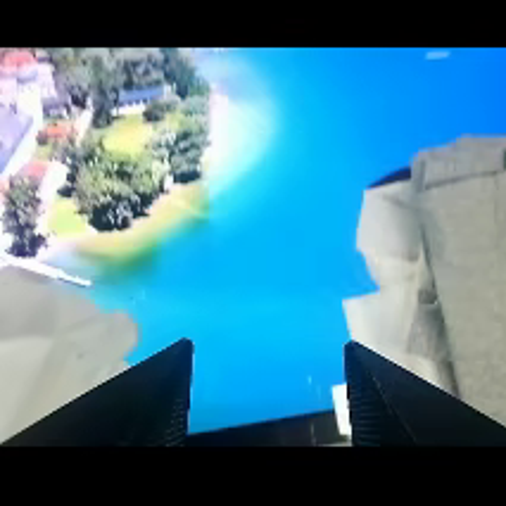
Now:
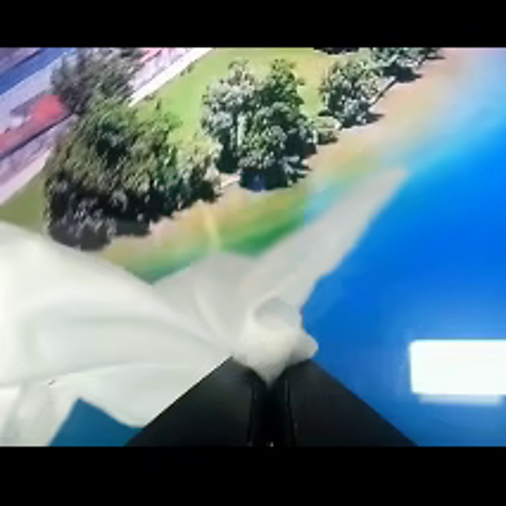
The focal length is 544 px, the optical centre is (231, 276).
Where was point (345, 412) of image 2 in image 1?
on the gripper
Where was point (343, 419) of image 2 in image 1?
on the gripper
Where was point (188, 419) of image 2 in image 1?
on the gripper
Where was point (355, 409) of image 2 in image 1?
on the gripper
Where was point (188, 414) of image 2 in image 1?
on the gripper
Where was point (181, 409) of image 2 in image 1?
on the gripper
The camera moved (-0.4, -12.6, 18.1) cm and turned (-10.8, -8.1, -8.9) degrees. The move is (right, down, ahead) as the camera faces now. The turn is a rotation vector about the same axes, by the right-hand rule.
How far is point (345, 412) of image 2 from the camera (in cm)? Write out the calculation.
Match in image 1: it moves with the camera, so can't triangulate
Depth ~ 11.5 cm
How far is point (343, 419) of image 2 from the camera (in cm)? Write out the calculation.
Match in image 1: it moves with the camera, so can't triangulate
Depth ~ 11.2 cm
